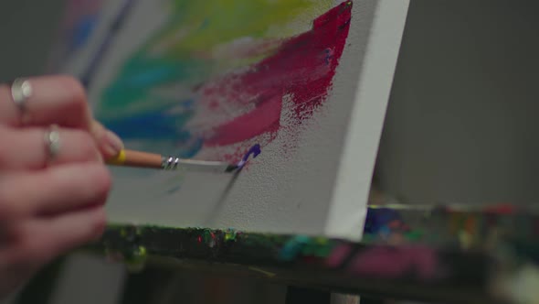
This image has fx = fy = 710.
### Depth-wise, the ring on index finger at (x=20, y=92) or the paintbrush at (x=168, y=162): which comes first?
Should be the ring on index finger.

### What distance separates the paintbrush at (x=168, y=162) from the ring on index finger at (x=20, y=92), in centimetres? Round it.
Approximately 14 cm.

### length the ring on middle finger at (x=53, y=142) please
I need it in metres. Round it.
0.02 m, roughly.

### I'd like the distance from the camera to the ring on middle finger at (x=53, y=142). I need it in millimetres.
349 mm or so.

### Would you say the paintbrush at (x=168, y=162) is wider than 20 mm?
no

